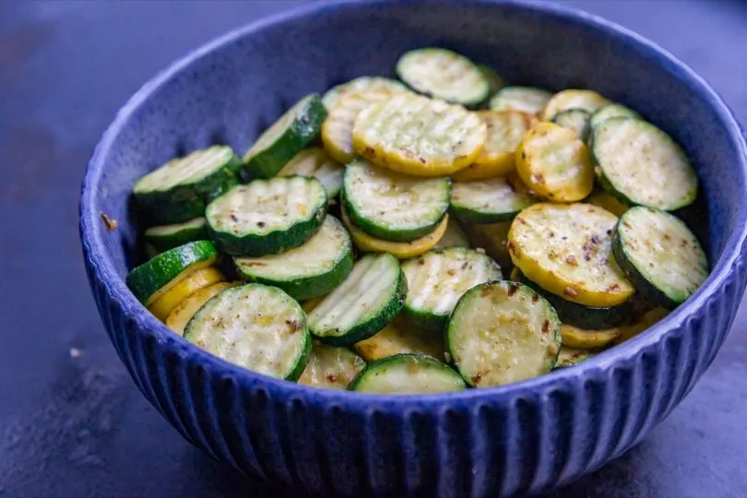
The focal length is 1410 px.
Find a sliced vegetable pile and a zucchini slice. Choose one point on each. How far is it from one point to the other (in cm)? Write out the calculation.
Sliced vegetable pile: pixel (421, 232), depth ≈ 44.3 cm
Zucchini slice: pixel (419, 136), depth ≈ 47.0 cm
Offset in the image plane ≈ 3.3 cm
Depth offset = 47.0 − 44.3 = 2.7 cm
Distance = √(offset in the image plane² + depth offset²) = √(3.3² + 2.7²) = 4.3 cm
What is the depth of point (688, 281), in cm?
43.0
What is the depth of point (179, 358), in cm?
38.3
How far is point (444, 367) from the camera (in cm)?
40.3
